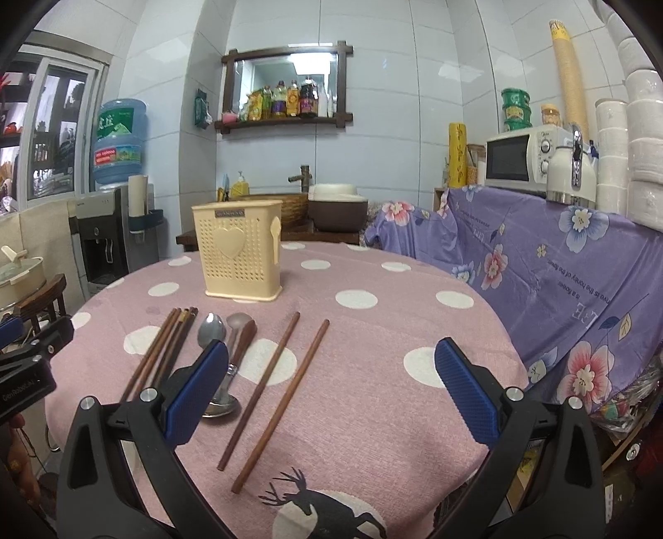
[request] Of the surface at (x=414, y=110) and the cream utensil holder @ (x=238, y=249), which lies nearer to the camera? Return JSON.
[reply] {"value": "cream utensil holder @ (x=238, y=249)"}
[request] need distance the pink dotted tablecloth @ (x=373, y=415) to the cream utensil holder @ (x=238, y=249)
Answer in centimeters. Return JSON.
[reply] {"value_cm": 30.3}
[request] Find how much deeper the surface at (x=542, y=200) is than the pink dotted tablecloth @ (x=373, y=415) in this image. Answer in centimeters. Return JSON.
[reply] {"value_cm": 34.5}
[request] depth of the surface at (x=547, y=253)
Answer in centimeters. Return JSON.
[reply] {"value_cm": 49.8}
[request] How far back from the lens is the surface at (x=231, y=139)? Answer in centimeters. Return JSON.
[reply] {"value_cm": 127.6}
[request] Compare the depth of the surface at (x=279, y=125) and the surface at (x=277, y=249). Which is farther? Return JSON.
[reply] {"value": "surface at (x=279, y=125)"}
